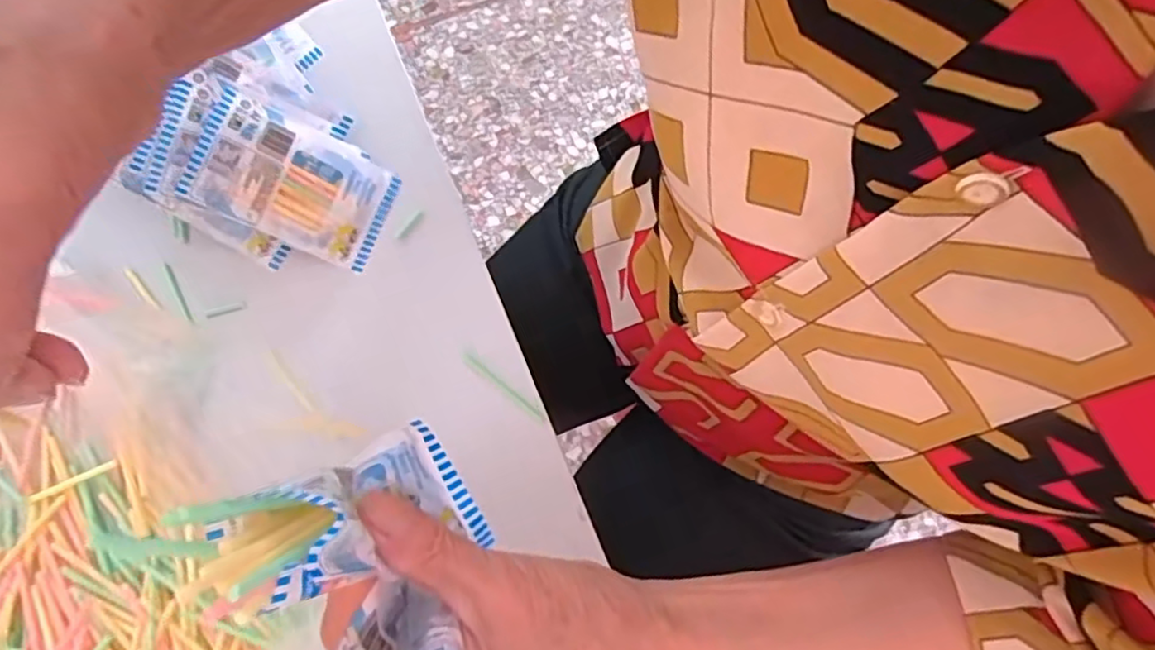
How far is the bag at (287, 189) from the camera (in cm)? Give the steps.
Opposite edges: (194, 144), (382, 228)
Real size: about 11.7 cm
Size in the image = sqrt((382 - 194)^2 + (228 - 144)^2) = 206 px
Focal length: about 660 px
Distance from the camera = focal length * real size / size in the image = 660 * 11.7 / 206 = 37.5 cm
